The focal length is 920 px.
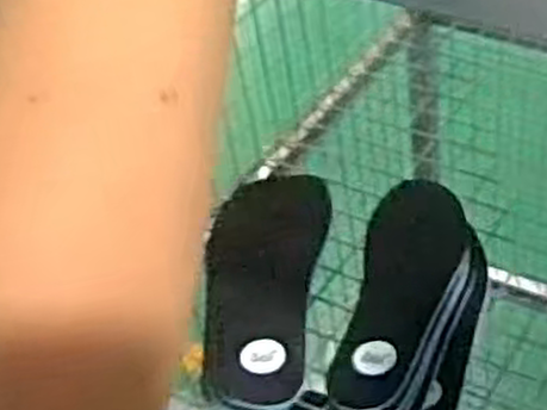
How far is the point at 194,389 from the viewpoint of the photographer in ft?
1.985

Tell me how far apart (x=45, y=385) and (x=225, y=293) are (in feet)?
1.563

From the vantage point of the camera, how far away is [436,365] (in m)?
0.587

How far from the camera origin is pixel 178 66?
0.199 meters

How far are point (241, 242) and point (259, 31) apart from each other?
0.176 metres

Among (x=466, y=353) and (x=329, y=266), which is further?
(x=329, y=266)

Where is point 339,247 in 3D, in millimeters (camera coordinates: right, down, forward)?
(50, 32, 697)

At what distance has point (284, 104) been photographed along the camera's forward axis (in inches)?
31.47

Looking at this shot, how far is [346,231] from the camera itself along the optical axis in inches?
27.71

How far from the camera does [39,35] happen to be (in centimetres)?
18.9

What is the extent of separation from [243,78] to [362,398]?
11.50 inches

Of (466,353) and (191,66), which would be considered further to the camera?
(466,353)

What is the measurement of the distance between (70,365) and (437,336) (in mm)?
434

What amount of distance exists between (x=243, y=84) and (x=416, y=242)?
200mm

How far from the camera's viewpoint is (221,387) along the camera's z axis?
60.7cm

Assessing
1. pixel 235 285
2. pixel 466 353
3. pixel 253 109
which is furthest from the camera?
pixel 253 109

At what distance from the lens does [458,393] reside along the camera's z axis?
584 millimetres

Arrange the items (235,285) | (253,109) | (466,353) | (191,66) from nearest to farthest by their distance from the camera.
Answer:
(191,66) < (466,353) < (235,285) < (253,109)

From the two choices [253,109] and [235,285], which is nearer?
[235,285]

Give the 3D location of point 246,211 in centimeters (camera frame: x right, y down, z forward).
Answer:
(-2.0, 0.5, 69.7)

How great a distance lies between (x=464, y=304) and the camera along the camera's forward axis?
619 mm

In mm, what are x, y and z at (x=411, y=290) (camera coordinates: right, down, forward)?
(93, 57, 615)

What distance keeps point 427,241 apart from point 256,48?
219 mm
